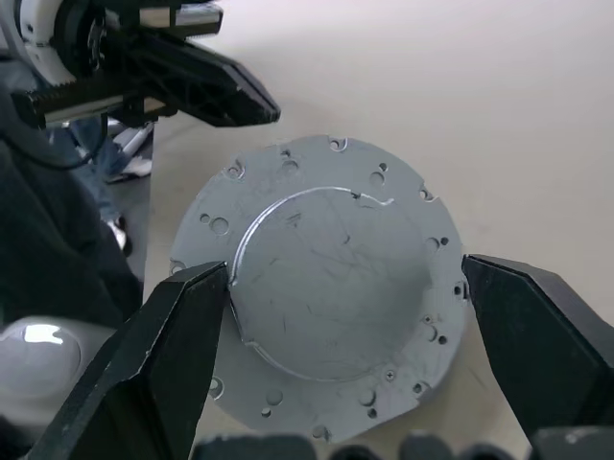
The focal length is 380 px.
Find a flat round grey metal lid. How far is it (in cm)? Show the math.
Position in the image: (326, 296)
Edges: (283, 143), (365, 431)
Size in pixels = sqrt((365 - 283)**2 + (431 - 143)**2) = 299 px
True size ~ 8.5 cm
Distance from the camera = focal length * true size / size in pixels = 380 * 8.5 / 299 = 10.8 cm
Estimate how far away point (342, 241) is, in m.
0.105
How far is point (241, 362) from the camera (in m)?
0.099
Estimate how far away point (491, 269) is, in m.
0.088
